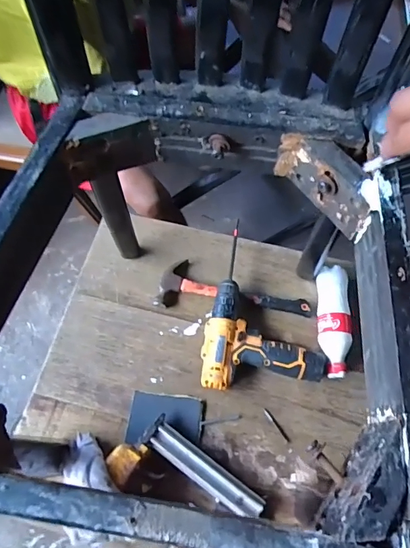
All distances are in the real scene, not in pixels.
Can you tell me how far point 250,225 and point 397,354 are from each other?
103.5 centimetres

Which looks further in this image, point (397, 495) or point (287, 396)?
point (287, 396)

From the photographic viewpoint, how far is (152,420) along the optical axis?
0.669 m

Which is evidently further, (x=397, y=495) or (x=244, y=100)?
(x=244, y=100)

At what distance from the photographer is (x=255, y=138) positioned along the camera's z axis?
428mm

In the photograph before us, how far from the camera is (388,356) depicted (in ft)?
1.093

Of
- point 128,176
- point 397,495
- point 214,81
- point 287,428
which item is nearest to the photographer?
point 397,495

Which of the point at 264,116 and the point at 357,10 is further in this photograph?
the point at 264,116

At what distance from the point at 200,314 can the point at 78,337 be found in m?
0.221

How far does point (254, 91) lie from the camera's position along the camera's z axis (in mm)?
430

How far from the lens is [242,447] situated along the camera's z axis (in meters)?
0.684

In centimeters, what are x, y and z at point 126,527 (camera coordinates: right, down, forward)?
(-5.1, 16.4, 27.5)

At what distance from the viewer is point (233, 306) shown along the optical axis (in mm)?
725

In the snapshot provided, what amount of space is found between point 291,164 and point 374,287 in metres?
0.160

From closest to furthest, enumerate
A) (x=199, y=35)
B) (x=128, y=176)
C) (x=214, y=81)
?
1. (x=199, y=35)
2. (x=214, y=81)
3. (x=128, y=176)

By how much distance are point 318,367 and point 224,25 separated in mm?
505

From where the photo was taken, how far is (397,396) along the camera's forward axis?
1.034 feet

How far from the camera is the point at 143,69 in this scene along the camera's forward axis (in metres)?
0.434

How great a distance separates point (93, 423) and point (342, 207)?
525mm

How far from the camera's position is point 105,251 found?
823 millimetres

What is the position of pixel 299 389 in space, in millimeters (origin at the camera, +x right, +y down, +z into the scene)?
(162, 198, 724)

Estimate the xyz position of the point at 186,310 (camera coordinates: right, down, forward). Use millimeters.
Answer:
(-33, 67, 772)

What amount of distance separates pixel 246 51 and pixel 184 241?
0.473 metres
